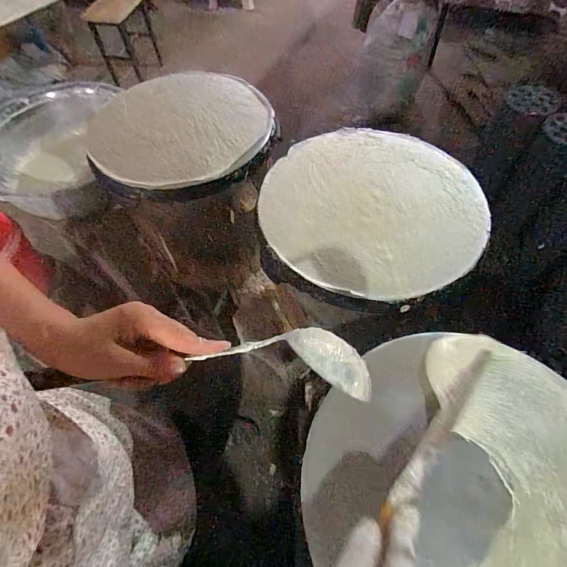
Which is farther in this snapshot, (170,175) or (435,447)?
(170,175)

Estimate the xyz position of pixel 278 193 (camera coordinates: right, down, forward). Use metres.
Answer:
(-0.008, -0.158, 0.664)

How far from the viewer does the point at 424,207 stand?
0.643m

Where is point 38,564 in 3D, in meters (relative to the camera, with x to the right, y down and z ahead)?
(-0.219, 0.251, 0.339)

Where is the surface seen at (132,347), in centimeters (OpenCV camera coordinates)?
(-13.5, 5.7, 33.8)

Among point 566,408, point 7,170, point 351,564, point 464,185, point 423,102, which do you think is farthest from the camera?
point 423,102

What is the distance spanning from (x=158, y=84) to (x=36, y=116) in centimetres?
56.0

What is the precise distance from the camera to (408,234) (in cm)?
61.5

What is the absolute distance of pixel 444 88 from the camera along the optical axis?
6.985 ft

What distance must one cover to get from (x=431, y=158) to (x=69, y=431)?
27.52 inches

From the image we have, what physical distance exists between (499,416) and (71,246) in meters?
1.113

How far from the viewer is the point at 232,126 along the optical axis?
78.6 centimetres

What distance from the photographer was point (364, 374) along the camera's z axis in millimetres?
328

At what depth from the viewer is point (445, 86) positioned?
6.936ft

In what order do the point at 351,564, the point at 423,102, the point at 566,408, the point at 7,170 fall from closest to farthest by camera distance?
the point at 351,564
the point at 566,408
the point at 7,170
the point at 423,102

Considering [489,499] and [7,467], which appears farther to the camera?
[489,499]

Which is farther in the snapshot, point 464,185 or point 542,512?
point 464,185

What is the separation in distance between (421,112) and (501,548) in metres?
2.264

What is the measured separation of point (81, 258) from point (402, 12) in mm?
1824

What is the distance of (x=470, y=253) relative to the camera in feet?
1.948

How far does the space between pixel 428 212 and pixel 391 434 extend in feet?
1.224

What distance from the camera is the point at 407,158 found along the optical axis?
70.0 cm

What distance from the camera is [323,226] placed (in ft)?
2.008
